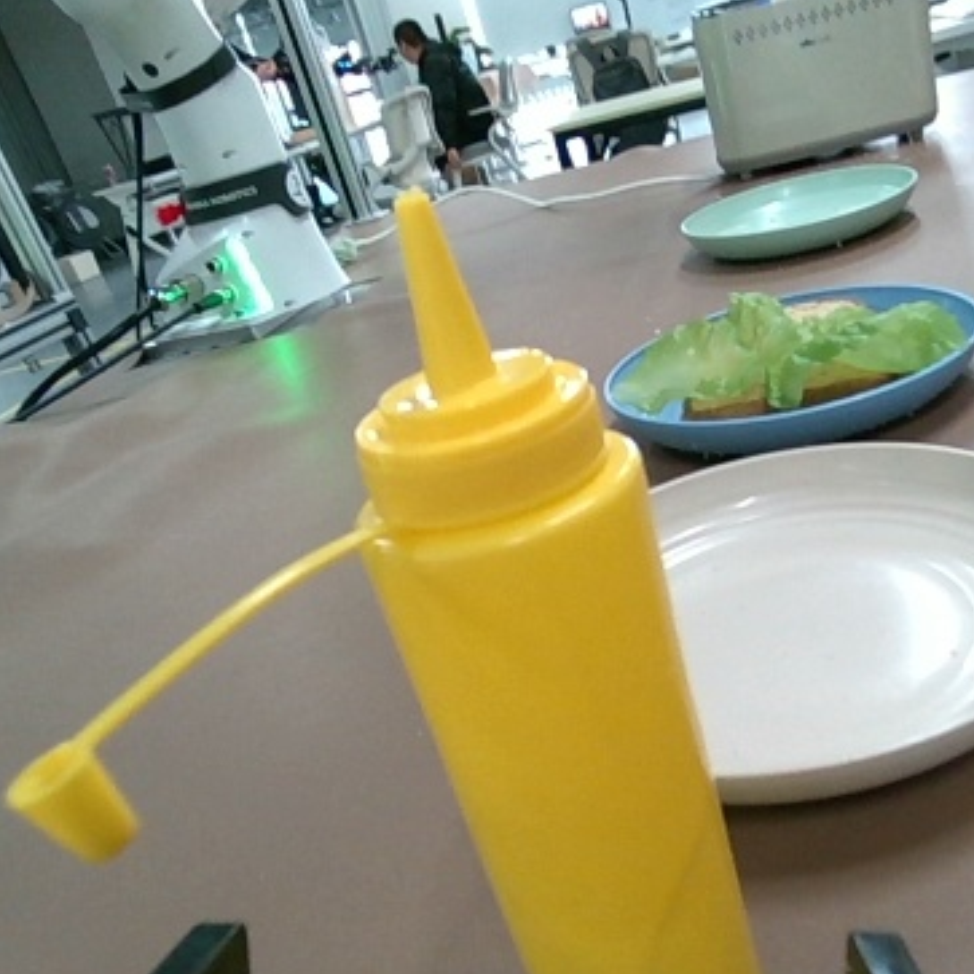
### For an observer way out past the lettuce and the yellow mustard bottle at <508, 551>, facing the camera, which would be the foreground object, the lettuce or the yellow mustard bottle at <508, 551>?
[1] the yellow mustard bottle
[2] the lettuce
2

### Suppose an object were set at the exact midpoint of the yellow mustard bottle at <508, 551> and the lettuce. Would it show up left of the yellow mustard bottle at <508, 551> in the image?
[1] no
[2] yes
1

### Tallying items from right to left across the image, does the lettuce get tallied before the yellow mustard bottle at <508, 551>?
[1] yes
[2] no
1

### Would the lettuce lead if the yellow mustard bottle at <508, 551> and the lettuce got reeled in toward the camera together?
[1] no
[2] yes
1

